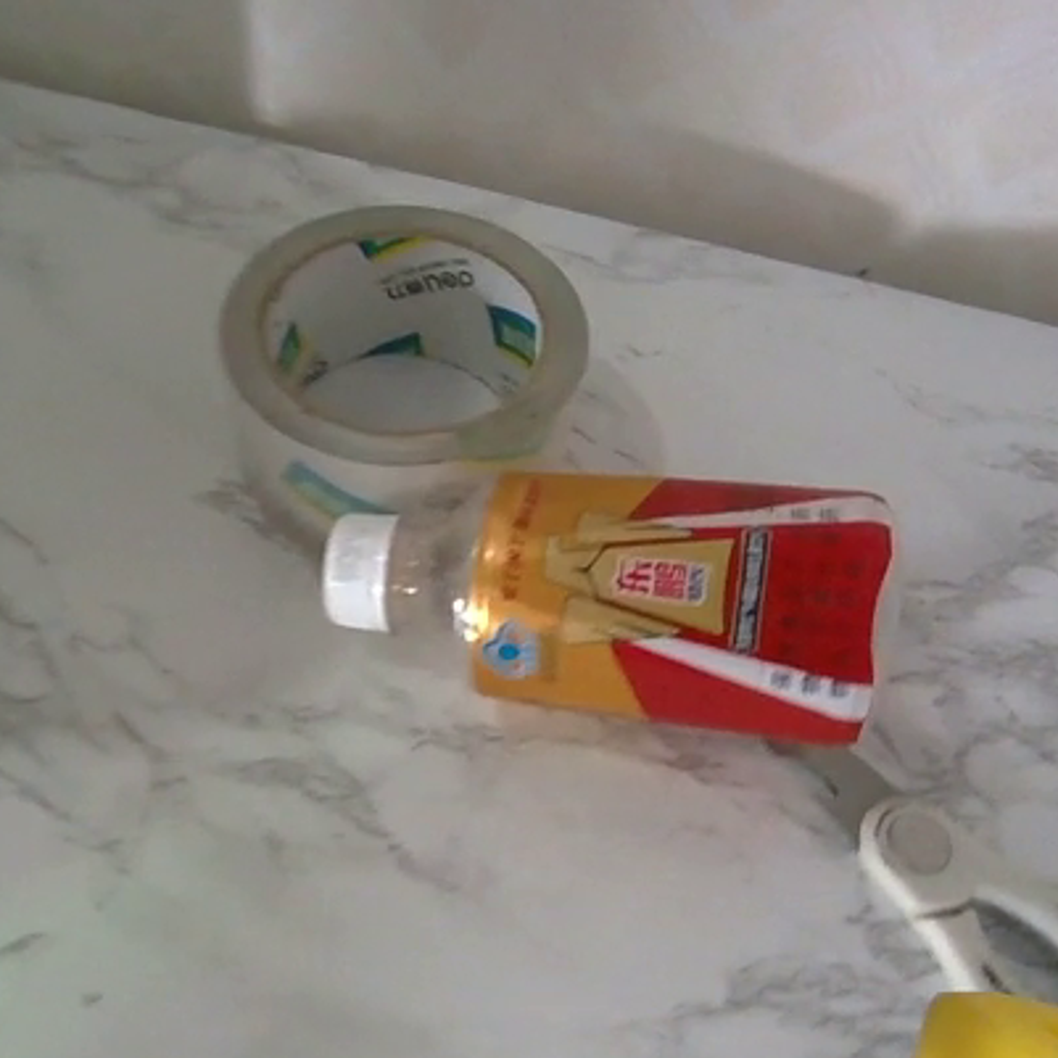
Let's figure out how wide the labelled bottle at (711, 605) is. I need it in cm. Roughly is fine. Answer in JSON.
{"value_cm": 5}
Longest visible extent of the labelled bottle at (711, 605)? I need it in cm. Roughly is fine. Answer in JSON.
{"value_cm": 13}
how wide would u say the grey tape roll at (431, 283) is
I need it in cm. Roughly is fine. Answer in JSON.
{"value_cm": 10}
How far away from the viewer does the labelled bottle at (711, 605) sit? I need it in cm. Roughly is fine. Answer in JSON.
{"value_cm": 23}
